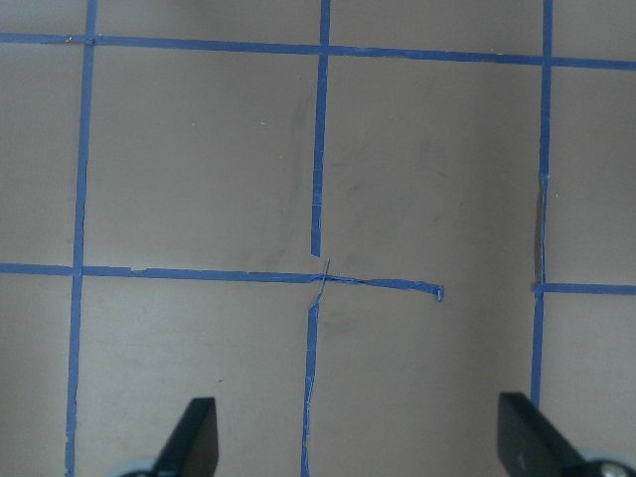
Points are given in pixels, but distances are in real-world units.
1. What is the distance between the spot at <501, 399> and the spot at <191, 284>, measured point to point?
Around 38.6 centimetres.
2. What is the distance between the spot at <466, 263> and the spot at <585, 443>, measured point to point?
Around 23.1 centimetres.
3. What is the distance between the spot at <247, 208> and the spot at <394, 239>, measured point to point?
Around 15.6 centimetres.
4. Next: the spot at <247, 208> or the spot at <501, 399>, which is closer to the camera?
The spot at <501, 399>.
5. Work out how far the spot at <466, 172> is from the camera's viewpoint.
Around 48.5 centimetres.
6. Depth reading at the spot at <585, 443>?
Around 48.8 centimetres.
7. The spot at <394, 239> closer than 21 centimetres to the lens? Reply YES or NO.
NO.
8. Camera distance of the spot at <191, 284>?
Around 47.9 centimetres.
